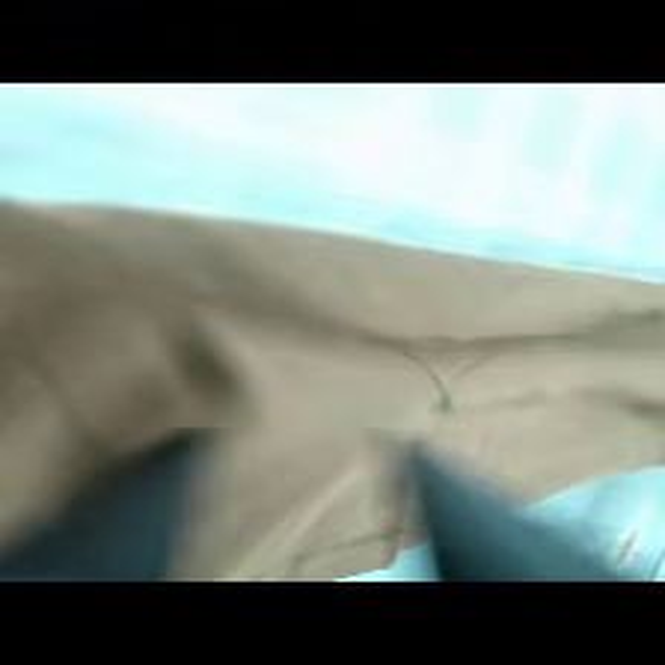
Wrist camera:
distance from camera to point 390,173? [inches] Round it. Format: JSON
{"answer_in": 11}

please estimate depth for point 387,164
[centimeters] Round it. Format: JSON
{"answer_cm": 28}

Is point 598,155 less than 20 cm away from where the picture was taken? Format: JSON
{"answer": false}

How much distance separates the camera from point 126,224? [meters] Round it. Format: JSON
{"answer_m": 0.22}

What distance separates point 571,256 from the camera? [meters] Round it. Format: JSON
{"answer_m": 0.41}

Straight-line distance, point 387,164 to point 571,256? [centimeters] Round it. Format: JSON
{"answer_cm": 17}

